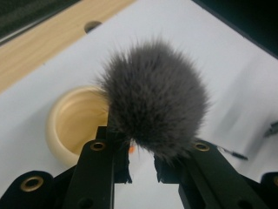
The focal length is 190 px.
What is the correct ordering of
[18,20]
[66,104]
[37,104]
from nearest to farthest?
[66,104]
[37,104]
[18,20]

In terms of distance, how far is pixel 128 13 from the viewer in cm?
42.9

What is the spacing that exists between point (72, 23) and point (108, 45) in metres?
0.116

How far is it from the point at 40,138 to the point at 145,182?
6.79 inches

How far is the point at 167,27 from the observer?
0.438 metres

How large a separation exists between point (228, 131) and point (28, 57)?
406 millimetres

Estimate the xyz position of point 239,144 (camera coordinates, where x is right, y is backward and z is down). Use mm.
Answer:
(179, -356, 71)

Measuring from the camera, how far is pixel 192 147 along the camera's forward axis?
0.077 meters

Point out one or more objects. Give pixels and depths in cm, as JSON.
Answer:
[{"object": "fluffy brush", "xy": [154, 98], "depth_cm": 7.0}]

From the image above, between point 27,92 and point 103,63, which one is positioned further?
point 103,63

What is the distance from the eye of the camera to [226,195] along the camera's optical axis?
5.3 cm

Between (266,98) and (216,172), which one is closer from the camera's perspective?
(216,172)

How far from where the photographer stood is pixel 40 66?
1.063 feet

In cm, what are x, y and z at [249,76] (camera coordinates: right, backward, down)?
(24.0, -43.4, -6.2)

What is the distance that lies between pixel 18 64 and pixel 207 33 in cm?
42.0

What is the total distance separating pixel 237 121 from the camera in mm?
375

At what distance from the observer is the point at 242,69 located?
1.435 feet

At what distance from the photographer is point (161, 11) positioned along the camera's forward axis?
456 millimetres
